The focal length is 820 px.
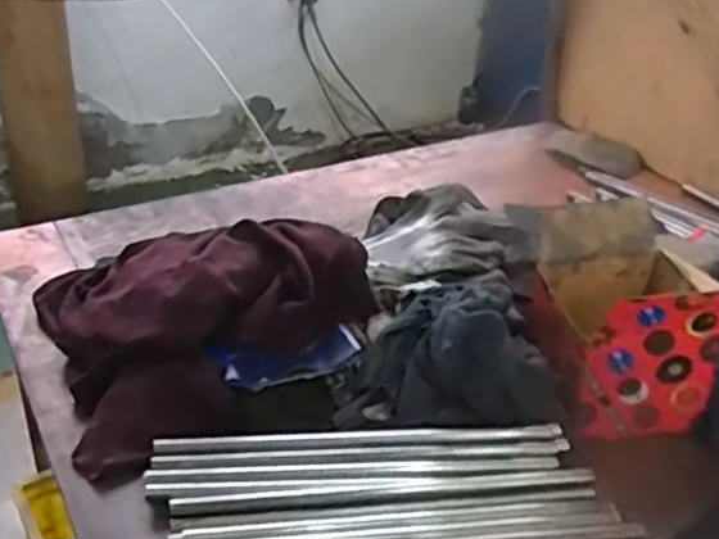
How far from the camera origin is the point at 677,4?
123.0 cm

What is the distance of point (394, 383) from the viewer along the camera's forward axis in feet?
2.490

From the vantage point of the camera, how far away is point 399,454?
0.711 m

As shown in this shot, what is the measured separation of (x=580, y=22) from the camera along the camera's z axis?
1400 millimetres

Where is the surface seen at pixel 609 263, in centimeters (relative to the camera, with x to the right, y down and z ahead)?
(24.3, -0.6, 83.5)

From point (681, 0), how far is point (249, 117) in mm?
1758

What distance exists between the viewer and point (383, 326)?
79.7 centimetres

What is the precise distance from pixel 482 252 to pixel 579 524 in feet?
1.004

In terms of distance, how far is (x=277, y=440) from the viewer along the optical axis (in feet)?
2.334

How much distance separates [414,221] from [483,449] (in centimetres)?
30.6

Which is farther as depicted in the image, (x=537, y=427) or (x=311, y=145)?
(x=311, y=145)

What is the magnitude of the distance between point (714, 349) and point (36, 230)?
0.788m

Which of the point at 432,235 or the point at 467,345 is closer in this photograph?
the point at 467,345

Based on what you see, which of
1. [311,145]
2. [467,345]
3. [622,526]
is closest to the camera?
[622,526]

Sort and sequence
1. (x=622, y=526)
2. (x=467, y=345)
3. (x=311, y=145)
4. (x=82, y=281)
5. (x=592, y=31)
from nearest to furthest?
1. (x=622, y=526)
2. (x=467, y=345)
3. (x=82, y=281)
4. (x=592, y=31)
5. (x=311, y=145)

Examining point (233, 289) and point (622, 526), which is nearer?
point (622, 526)

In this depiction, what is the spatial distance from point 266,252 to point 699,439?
44.1cm

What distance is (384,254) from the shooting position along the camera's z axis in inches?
35.95

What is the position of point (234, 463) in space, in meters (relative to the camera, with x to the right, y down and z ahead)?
(-0.108, 0.165, 0.693)

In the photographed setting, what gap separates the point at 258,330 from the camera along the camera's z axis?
78.7 centimetres

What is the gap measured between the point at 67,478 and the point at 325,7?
231.3 cm

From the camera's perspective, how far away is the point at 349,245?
85.3cm

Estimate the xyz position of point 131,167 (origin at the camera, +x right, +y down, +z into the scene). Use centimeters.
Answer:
(-74.9, -33.3, 261.8)
